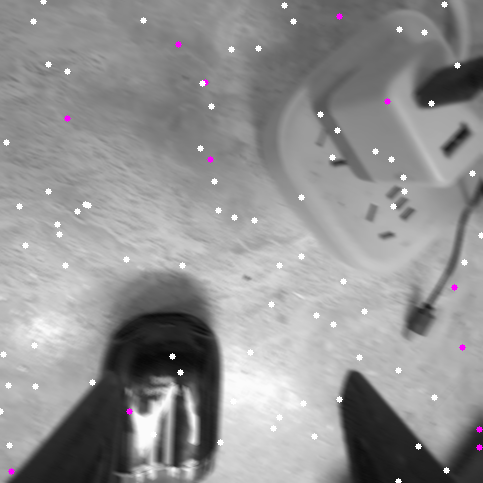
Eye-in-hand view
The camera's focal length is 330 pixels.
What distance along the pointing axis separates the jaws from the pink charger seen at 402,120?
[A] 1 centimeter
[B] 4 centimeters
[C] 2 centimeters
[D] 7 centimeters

[B] 4 centimeters

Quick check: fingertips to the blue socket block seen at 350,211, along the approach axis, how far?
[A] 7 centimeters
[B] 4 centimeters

[A] 7 centimeters

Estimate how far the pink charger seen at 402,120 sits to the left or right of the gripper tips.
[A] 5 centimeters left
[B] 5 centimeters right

[B] 5 centimeters right

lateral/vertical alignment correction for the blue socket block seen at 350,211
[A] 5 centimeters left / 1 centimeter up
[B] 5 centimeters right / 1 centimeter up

[B] 5 centimeters right / 1 centimeter up

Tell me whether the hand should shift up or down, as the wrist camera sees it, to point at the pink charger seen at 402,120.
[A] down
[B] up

[B] up

